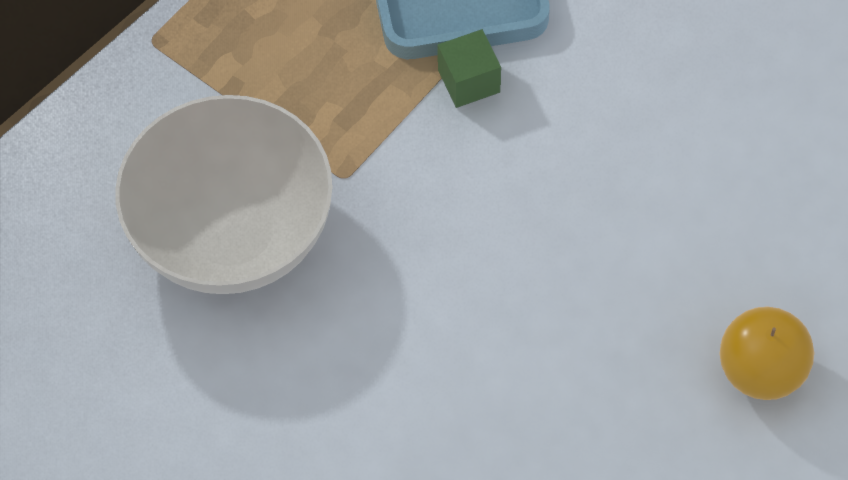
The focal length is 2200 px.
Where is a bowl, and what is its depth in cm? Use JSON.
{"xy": [224, 193], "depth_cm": 170.1}
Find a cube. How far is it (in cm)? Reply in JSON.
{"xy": [469, 68], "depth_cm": 170.8}
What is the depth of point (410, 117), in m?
1.735
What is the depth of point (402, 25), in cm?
176.9
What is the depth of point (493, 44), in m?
1.760
